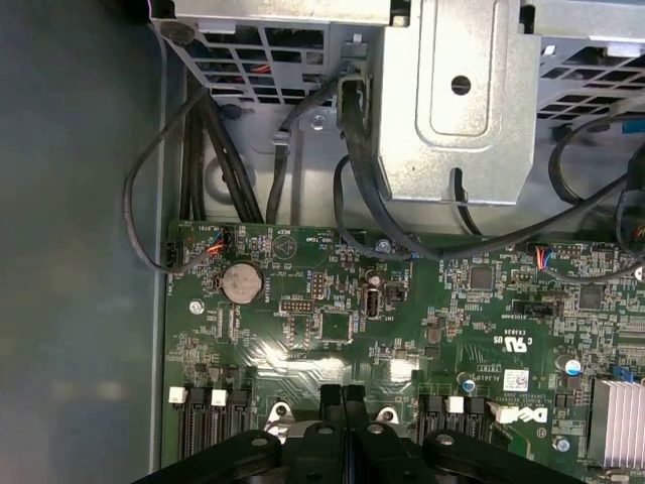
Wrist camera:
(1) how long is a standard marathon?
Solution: a marathon is about 42.2 kilometres, or 26.2 miles.
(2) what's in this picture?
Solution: a gripper is reaching over a green circuit board inside a metal computer chassis, with black cables running across the top.
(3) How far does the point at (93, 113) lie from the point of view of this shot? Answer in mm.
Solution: Approximately 138 mm
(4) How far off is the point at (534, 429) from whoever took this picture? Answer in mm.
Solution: Approximately 209 mm
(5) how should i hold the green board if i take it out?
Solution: by its edges, after grounding yourself
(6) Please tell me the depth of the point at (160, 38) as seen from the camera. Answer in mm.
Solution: Approximately 188 mm
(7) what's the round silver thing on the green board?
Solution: it's a coin cell battery.
